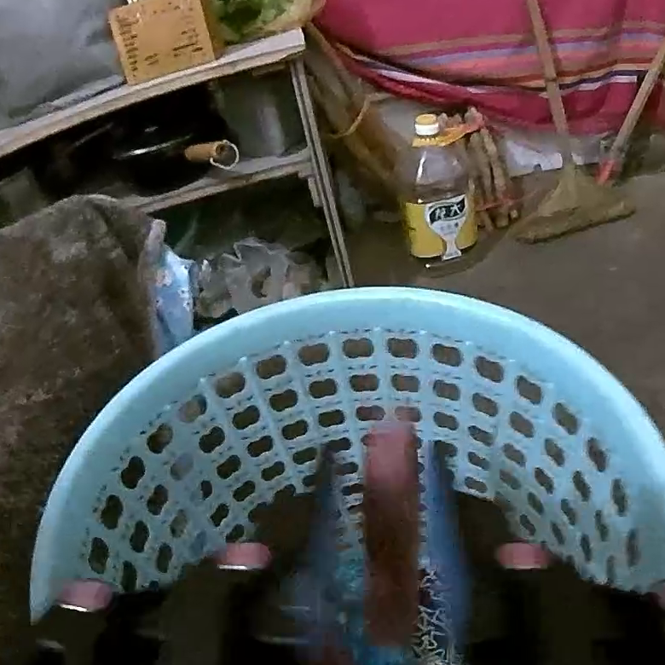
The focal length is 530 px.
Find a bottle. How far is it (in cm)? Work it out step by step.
Pixel: (436, 173)
Opposite edges: (425, 113), (446, 269)
Size in the image = √((446 − 425)² + (269 − 113)²) = 157 px
Real size ≈ 32.8 cm
Depth = focal length × real size / size in the image = 530 × 32.8 / 157 = 110.7 cm
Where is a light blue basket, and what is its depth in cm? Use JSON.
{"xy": [222, 423], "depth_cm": 26.5}
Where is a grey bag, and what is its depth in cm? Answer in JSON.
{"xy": [28, 8], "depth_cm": 60.4}
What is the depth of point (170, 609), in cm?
6.2
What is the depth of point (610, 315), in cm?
95.5
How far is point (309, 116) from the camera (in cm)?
73.6
